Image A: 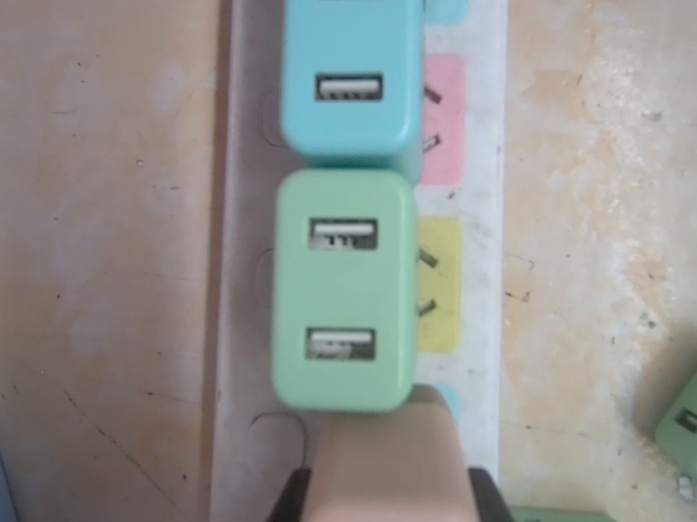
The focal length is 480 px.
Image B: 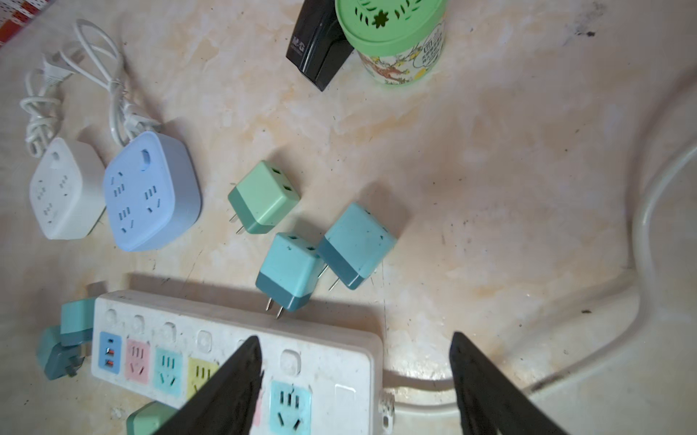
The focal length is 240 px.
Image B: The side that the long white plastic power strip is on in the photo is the left.
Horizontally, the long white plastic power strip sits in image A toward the right.
